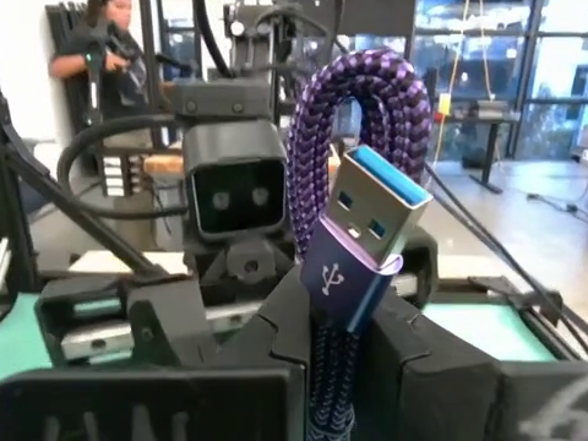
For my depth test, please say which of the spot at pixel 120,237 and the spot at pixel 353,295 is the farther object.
spot at pixel 120,237
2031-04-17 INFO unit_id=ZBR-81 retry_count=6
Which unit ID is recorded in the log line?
ZBR-81
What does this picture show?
A black robotic gripper holds a braided purple cable with a USB connector, inside a bright room with large windows.
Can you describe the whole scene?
A black gripper in the foreground holds a looped, braided cable whose USB plug faces the camera. Behind it are more black robotic parts, dark cables and green surfaces. Further back, a person in dark clothing stands at the left, and tall windows line the right side of the room.
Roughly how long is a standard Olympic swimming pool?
50 metres
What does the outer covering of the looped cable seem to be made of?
It seems to be made of braided fabric, such as nylon.
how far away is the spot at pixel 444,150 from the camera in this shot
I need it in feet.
14.8
